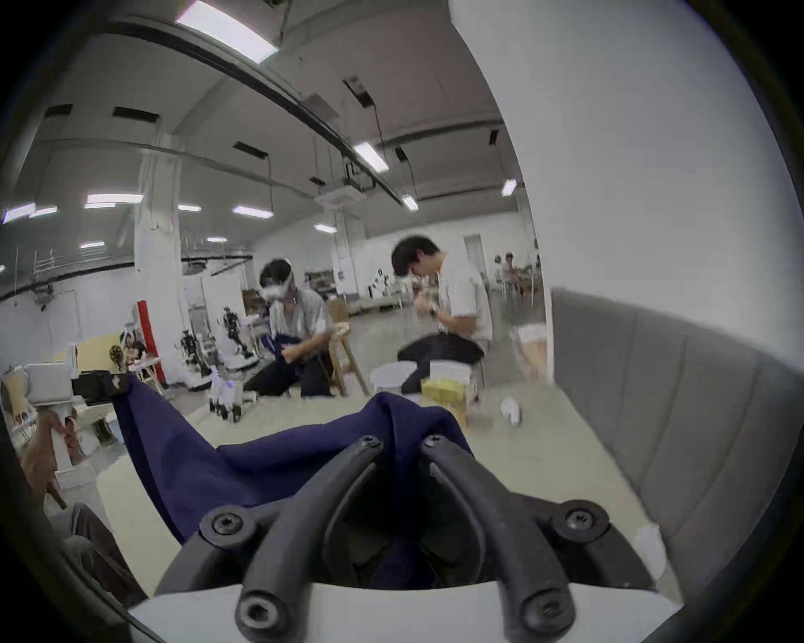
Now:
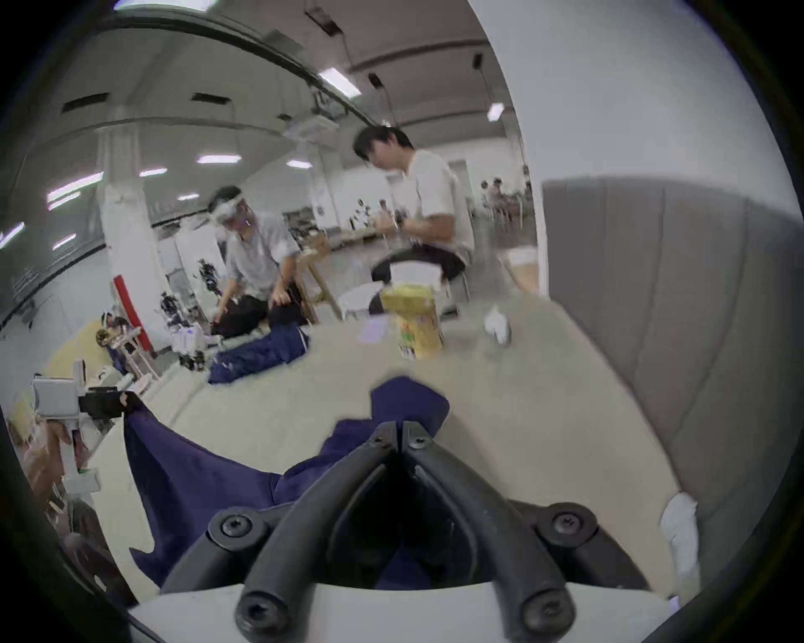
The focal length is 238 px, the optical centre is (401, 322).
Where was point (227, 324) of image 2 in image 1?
[261, 383]
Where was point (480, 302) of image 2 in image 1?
[497, 389]
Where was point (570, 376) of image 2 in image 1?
[566, 449]
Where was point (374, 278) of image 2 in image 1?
[402, 357]
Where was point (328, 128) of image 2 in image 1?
[356, 199]
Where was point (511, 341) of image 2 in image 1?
[522, 422]
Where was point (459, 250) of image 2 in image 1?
[480, 340]
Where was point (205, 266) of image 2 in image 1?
[229, 315]
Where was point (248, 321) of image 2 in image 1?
[281, 384]
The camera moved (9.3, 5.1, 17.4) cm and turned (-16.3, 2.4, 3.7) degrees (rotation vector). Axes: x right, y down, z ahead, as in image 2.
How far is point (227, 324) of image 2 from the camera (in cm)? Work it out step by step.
In image 1: (261, 383)
Lens distortion: too large to triangulate
Depth ≈ 117.3 cm
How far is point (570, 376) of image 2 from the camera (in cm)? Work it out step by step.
In image 1: (566, 449)
Lens distortion: too large to triangulate
Depth ≈ 40.5 cm
